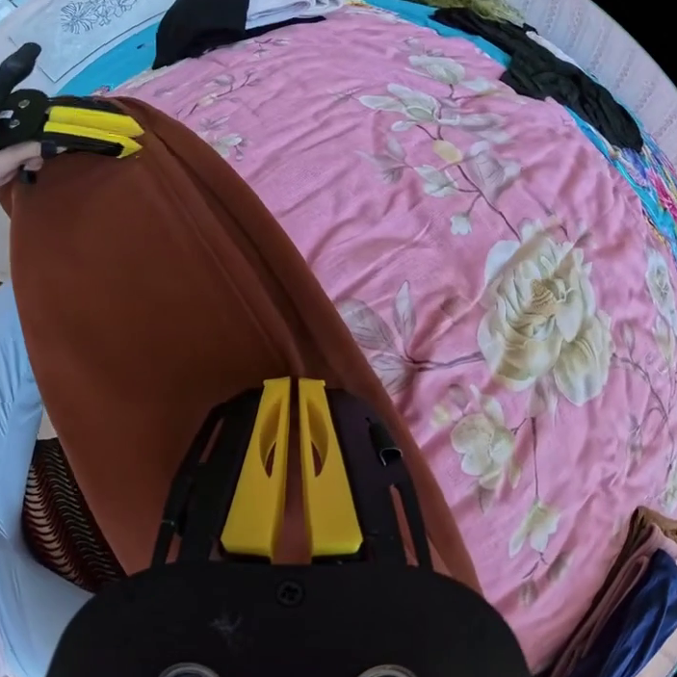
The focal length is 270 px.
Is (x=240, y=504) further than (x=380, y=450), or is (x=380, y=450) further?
(x=380, y=450)

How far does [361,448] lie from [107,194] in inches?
11.20

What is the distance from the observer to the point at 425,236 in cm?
18.2

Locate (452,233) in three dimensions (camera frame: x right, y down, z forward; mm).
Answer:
(82, -76, 183)

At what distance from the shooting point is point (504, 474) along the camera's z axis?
0.14m

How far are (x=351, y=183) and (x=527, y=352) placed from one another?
0.17m

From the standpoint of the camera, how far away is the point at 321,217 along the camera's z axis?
182 millimetres

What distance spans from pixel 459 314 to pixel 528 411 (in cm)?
7.9

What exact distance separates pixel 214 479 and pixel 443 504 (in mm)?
133

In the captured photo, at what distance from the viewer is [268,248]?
16.2 centimetres

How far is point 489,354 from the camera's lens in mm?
163

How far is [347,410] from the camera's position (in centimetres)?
9.7

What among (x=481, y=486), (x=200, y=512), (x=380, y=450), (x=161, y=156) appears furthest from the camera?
(x=161, y=156)

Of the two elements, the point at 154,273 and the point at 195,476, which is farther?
the point at 154,273

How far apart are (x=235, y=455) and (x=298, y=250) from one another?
0.425 feet

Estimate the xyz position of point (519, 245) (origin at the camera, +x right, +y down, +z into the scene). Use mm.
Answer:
(143, -76, 185)

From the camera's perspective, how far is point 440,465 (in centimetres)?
14.3

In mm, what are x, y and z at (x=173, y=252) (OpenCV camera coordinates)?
(-110, -63, 161)

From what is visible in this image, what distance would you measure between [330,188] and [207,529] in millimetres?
211

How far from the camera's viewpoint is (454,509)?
0.447 ft

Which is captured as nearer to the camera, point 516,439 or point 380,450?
point 380,450

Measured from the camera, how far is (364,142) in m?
0.20

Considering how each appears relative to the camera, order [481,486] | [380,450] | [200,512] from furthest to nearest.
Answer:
[481,486], [380,450], [200,512]
